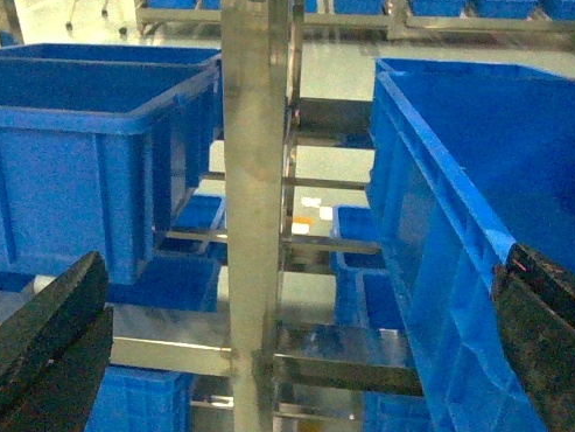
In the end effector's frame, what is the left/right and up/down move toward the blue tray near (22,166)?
left 8.9 in and down 6.0 in
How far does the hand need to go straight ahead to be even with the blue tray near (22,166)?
11.6 in
